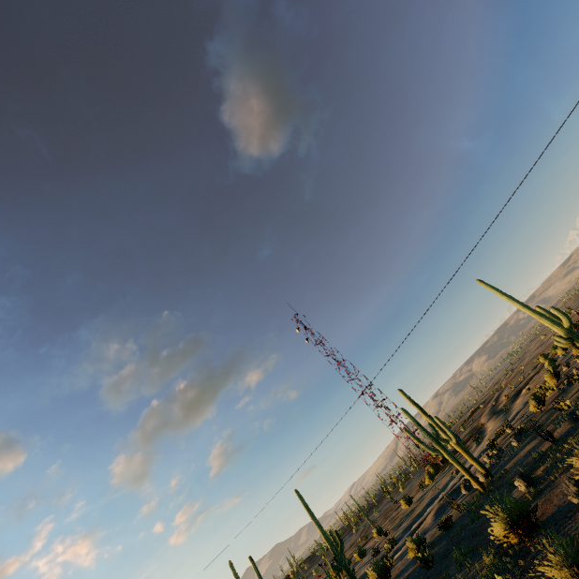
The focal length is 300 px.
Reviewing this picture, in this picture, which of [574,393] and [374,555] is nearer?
[574,393]

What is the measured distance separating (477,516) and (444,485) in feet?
96.6

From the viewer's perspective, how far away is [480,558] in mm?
15669

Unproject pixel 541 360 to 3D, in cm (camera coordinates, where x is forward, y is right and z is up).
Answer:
(7192, 6020, -1687)

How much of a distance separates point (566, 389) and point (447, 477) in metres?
27.9

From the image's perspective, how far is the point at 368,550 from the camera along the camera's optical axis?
5537 centimetres

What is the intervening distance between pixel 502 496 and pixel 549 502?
7.04 m

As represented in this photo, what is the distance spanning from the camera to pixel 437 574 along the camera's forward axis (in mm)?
18578

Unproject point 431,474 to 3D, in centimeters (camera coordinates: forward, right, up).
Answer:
(5902, 2767, -3608)

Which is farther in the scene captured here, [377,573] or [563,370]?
[563,370]

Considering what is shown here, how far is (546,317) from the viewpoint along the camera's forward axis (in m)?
21.9

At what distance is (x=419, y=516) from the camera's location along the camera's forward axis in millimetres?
41167

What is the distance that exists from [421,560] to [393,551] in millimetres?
18442

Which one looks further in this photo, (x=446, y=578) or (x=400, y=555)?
(x=400, y=555)

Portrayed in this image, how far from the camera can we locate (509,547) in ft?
46.4

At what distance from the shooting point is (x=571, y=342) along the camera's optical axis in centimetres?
2069

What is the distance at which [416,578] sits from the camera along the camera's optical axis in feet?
67.4

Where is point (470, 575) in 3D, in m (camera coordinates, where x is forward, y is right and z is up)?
(15.08, 8.99, -14.19)

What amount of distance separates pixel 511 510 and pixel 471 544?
22.4ft

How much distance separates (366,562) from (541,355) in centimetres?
6191

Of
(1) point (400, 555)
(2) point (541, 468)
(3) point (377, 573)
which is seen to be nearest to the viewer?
(2) point (541, 468)

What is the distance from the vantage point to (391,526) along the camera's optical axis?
57.2 metres

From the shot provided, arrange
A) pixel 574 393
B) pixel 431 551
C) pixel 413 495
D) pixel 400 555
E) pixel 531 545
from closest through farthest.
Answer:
pixel 531 545 < pixel 431 551 < pixel 574 393 < pixel 400 555 < pixel 413 495
